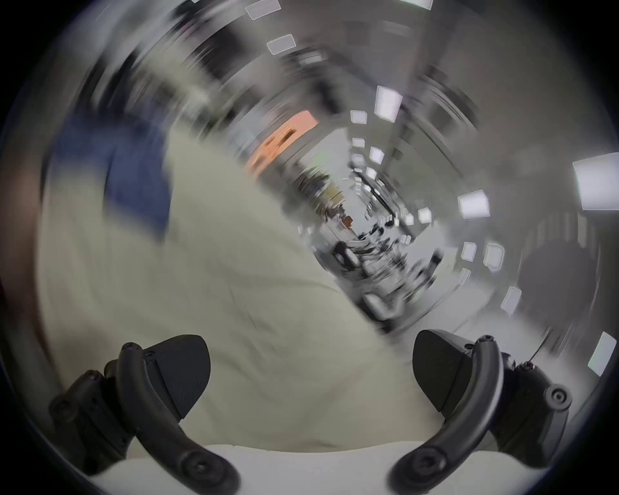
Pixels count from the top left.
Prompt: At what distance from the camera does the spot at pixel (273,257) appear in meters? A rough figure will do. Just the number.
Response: 0.7

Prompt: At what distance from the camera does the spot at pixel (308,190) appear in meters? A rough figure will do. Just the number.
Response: 7.2

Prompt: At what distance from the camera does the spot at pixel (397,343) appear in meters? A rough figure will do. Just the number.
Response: 2.3

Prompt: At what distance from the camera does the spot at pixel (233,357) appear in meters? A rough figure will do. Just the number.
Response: 0.3

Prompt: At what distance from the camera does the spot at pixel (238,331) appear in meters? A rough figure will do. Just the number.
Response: 0.3

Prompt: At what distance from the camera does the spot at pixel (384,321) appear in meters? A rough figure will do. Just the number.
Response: 2.4

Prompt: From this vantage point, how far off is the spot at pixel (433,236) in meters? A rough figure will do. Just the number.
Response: 5.3

